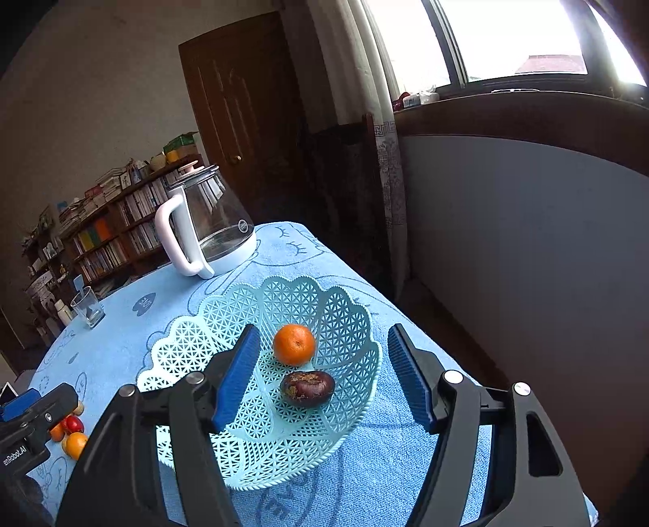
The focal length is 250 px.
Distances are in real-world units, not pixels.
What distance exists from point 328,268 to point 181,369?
239 mm

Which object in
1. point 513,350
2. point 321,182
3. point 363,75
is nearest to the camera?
point 513,350

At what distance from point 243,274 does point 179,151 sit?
1.51m

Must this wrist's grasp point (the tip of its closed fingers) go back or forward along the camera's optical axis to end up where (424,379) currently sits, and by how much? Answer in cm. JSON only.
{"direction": "back", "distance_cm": 5.4}

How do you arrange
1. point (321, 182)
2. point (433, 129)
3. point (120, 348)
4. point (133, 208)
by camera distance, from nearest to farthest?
1. point (120, 348)
2. point (433, 129)
3. point (321, 182)
4. point (133, 208)

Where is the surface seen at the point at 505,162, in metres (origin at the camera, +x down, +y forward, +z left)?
(-0.249, 0.441, -0.442)

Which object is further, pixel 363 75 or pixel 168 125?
pixel 168 125

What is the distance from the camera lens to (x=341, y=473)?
0.412 feet

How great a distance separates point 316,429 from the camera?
0.15m

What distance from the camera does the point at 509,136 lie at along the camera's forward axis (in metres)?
0.39

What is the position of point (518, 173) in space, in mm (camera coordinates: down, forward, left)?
(-213, 411, -455)

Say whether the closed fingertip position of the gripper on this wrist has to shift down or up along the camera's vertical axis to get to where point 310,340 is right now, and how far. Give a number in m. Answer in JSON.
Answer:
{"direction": "down", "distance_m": 0.029}

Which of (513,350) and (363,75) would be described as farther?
(363,75)

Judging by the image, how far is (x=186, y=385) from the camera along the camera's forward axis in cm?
6.9

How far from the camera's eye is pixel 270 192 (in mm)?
1817

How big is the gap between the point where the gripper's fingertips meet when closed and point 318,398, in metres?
0.07

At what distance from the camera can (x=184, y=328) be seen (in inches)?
9.17

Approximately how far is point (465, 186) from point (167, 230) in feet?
2.47

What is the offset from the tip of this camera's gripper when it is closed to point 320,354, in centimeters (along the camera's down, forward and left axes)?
(4.7, 9.3, 0.2)

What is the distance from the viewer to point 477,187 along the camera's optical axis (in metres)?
0.58

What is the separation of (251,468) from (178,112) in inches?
81.50

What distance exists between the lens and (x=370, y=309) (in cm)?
27.1

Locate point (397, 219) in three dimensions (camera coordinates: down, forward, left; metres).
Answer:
(-0.198, 1.036, -0.330)

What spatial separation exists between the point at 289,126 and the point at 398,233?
117.9 cm

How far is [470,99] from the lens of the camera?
450 millimetres

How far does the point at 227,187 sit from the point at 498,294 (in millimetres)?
762

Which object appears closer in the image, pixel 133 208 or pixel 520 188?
pixel 520 188
